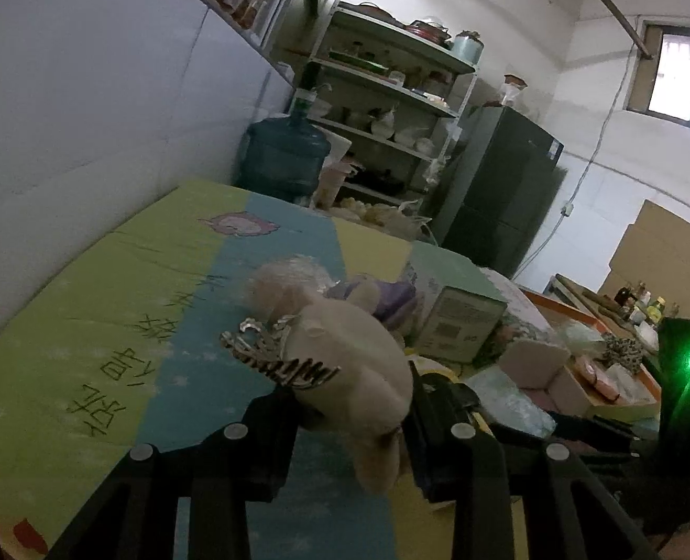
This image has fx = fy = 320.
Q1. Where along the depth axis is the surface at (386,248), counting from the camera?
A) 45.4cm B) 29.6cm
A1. A

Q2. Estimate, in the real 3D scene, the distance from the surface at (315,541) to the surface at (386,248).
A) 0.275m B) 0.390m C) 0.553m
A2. B

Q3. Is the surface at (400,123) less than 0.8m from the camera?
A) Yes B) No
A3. B

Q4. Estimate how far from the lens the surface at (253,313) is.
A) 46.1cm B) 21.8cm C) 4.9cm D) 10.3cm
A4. B

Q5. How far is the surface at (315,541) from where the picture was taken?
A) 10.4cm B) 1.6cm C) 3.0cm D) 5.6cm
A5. A

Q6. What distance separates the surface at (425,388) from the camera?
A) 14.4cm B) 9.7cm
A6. B

